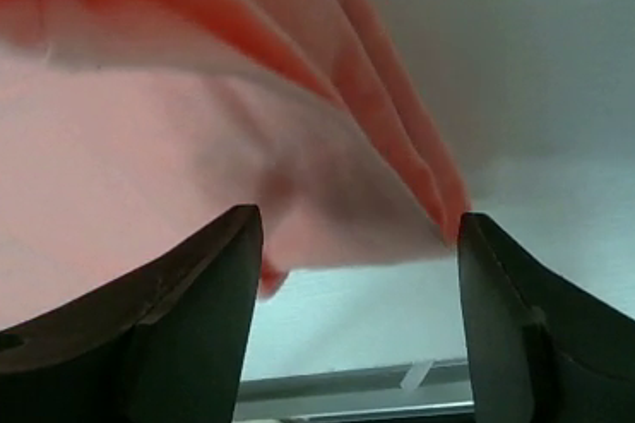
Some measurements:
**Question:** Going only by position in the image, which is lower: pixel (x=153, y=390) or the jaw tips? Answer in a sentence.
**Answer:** In the image, pixel (x=153, y=390) appears lower than the jaw tips.

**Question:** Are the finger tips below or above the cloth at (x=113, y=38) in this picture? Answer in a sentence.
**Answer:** The finger tips appear below the cloth at (x=113, y=38) in the picture.

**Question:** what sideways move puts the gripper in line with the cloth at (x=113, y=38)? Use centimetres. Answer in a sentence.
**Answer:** The off-center distance of the cloth from the gripper centerline is 4.4cm to the left.

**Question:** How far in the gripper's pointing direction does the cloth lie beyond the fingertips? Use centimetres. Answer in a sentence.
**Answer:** Projected onto the approach axis, the distance from the fingertips to the cloth comes to 1.3cm.

